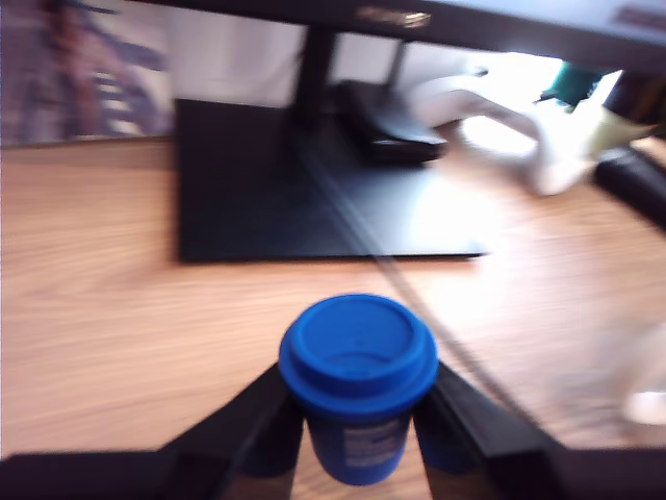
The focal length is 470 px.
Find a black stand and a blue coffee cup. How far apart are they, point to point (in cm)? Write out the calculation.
Black stand: at (253, 203), depth ≈ 26.3 cm
Blue coffee cup: at (357, 364), depth ≈ 8.9 cm
Gap across the image ≈ 6.9 cm
Depth gap = 26.3 - 8.9 = 17.4 cm
Straight-line distance = √(gap across the image² + depth gap²) = √(6.9² + 17.4²) = 18.7 cm
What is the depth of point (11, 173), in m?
0.25
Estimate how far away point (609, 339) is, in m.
0.25
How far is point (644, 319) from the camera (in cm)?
27.3
